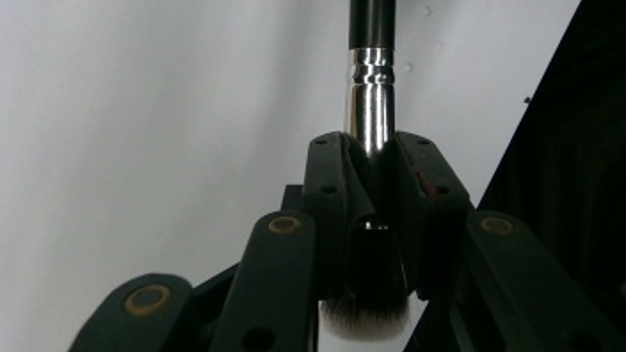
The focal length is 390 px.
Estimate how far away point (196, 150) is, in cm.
15.2
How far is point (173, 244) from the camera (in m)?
0.16
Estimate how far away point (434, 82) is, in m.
0.16
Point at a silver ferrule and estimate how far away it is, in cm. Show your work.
Pixel: (369, 125)
Edge pixels: (369, 48), (369, 159)
Apparent size = 159 − 48 = 111 px
Real size ≈ 2.4 cm
Distance from the camera = focal length × real size ÷ apparent size = 390 × 2.4 ÷ 111 = 8.4 cm
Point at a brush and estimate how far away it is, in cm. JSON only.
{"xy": [369, 306], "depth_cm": 8.5}
